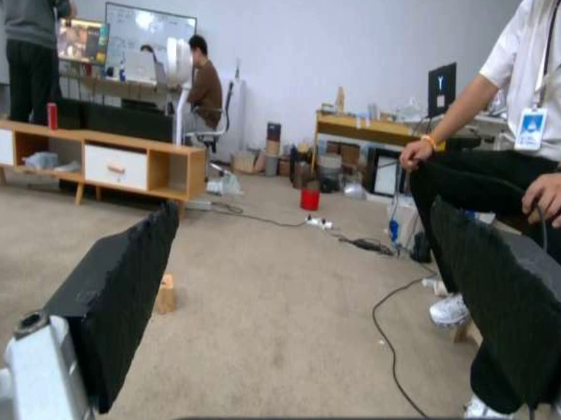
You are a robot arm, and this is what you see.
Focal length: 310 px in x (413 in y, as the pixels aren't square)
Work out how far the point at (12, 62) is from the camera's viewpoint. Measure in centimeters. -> 247.6 centimeters
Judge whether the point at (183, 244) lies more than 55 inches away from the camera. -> yes
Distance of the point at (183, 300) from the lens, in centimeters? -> 128.3 centimeters
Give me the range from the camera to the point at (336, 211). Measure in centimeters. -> 294.2 centimeters
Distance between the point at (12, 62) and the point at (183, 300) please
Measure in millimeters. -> 2398 millimeters
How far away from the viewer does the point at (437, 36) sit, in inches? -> 160.5 inches
